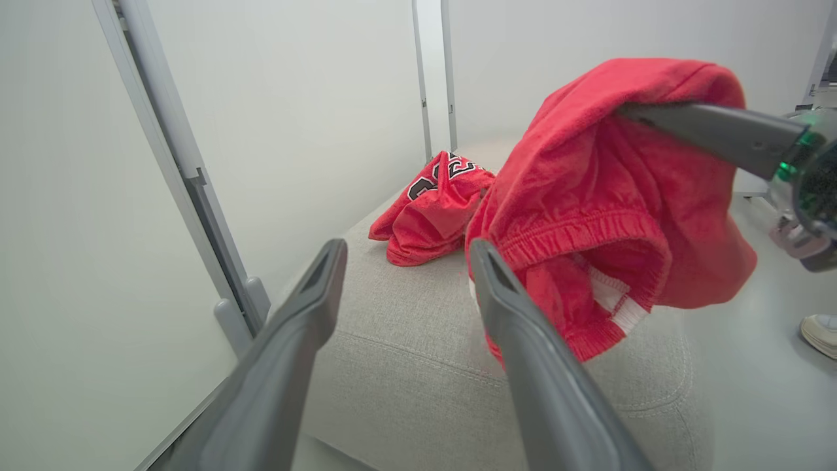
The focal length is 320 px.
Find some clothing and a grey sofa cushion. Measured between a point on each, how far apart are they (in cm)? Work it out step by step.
Clothing: at (422, 223), depth ≈ 41.8 cm
Grey sofa cushion: at (408, 406), depth ≈ 34.3 cm
Difference across the image ≈ 20.0 cm
Depth difference = 41.8 − 34.3 = 7.5 cm
Distance = √(difference across the image² + depth difference²) = √(20.0² + 7.5²) = 21.4 cm
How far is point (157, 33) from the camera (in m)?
0.496
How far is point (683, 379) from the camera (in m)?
0.277
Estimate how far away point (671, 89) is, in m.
0.146
